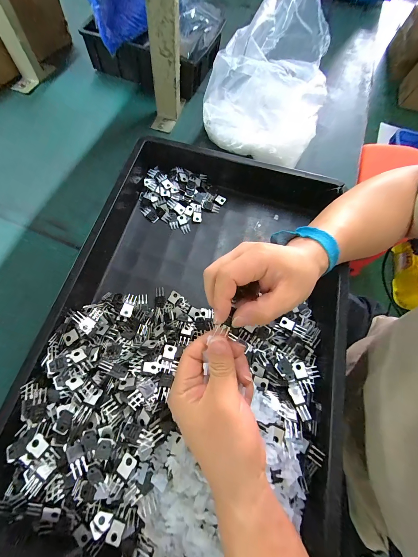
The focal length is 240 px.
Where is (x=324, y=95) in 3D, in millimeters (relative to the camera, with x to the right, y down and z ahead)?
(189, -307, 377)

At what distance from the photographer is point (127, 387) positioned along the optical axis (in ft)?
0.911

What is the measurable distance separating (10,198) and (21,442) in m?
0.403

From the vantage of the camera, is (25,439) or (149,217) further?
(149,217)

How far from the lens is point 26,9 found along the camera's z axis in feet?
1.409

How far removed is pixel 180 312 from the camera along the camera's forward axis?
14.69 inches

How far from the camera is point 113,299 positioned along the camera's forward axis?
1.193ft

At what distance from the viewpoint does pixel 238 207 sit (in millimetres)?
448

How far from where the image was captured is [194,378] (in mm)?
230

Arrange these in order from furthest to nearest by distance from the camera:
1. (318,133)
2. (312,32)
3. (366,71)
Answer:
(366,71)
(318,133)
(312,32)

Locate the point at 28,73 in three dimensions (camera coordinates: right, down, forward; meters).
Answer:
(-0.433, -0.494, 0.481)

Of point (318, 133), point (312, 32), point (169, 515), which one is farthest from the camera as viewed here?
point (318, 133)

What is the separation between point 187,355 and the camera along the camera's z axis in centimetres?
23.4

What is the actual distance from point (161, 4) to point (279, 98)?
23.8cm

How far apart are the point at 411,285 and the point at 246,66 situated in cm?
127.1

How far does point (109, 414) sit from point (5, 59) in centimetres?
76.4

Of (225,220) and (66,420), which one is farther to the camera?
(225,220)

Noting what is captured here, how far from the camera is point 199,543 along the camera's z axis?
26.7cm

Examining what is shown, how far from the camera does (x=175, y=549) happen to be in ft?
0.909

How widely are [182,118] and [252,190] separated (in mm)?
243

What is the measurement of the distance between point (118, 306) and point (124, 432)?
0.158m

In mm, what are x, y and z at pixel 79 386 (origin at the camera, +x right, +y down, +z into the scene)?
(-148, 116, 274)

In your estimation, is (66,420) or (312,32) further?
(312,32)
